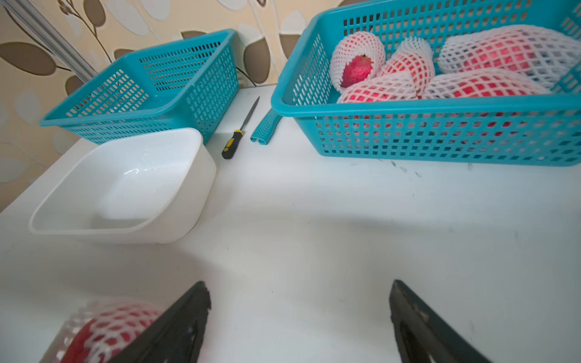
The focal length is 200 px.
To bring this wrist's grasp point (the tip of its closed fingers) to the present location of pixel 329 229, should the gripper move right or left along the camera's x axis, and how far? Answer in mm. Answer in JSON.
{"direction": "right", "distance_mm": 40}

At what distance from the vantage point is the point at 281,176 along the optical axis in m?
0.30

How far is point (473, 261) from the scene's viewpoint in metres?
0.19

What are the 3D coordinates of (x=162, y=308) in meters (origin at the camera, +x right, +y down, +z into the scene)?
(-0.154, 0.141, 0.235)

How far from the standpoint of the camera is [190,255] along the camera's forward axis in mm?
266

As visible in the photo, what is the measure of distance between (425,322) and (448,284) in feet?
0.49

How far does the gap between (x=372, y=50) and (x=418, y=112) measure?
0.16 meters

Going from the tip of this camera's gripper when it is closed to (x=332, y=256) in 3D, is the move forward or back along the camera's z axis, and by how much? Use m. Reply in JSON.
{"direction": "forward", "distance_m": 0.126}

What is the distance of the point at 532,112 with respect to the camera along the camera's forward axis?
0.17 m

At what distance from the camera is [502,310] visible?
0.17 meters

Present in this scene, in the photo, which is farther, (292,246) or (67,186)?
(67,186)

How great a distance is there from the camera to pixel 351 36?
12.30 inches

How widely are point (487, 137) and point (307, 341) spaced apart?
0.25 m

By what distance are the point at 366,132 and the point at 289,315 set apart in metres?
0.20

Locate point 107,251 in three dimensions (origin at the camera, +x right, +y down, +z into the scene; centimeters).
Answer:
(-28.1, 10.3, 30.5)

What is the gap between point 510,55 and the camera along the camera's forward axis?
0.23 meters

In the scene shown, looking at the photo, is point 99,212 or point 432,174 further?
point 99,212

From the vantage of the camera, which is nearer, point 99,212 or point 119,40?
point 99,212

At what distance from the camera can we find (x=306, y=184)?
0.28 meters

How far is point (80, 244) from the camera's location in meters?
0.33

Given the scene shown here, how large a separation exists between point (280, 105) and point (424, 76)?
0.601ft

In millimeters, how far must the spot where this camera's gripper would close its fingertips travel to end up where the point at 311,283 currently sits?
128

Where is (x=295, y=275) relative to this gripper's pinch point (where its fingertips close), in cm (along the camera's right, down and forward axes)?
(0.0, 4.7, 12.4)

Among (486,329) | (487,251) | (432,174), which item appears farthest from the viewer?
(432,174)

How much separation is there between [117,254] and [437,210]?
428mm

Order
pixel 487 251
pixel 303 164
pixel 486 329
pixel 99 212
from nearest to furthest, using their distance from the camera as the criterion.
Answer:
pixel 486 329 → pixel 487 251 → pixel 303 164 → pixel 99 212

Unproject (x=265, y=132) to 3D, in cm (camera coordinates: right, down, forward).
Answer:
(-5.0, -7.4, 35.0)
